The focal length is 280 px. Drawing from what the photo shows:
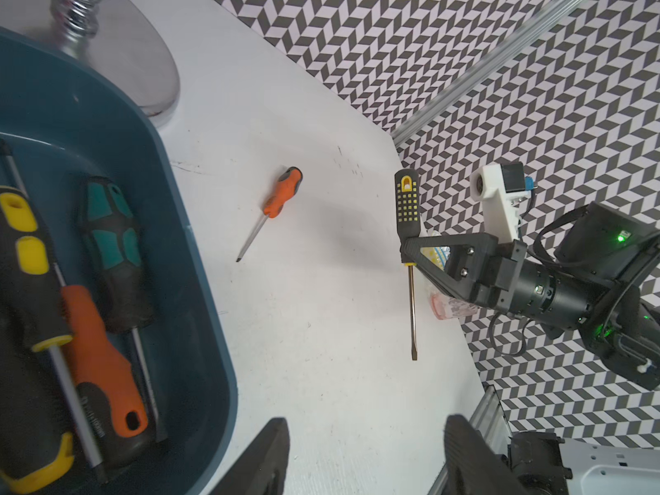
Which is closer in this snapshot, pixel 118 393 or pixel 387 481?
pixel 118 393

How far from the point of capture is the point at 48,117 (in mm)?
199

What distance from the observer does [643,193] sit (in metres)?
0.522

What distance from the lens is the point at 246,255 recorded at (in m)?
0.301

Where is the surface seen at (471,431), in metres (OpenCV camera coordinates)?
(0.039, 0.048, 0.072)

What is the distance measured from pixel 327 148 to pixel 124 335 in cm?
43.0

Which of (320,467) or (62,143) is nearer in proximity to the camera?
(62,143)

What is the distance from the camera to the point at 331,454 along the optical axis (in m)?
0.276

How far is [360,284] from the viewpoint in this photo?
0.430m

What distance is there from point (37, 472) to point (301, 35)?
60.8cm

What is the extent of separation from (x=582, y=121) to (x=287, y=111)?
25.18 inches

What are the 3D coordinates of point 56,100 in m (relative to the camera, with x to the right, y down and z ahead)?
(-0.168, -0.084, 0.191)

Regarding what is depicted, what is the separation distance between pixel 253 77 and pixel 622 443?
97.5 cm

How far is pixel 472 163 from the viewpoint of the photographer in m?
0.735

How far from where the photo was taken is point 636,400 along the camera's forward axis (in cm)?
50.7

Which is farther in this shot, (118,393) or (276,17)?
(276,17)

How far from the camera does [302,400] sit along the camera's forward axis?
278 mm

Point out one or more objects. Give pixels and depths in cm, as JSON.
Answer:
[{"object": "black-yellow screwdriver", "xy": [407, 201], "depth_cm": 29.1}]
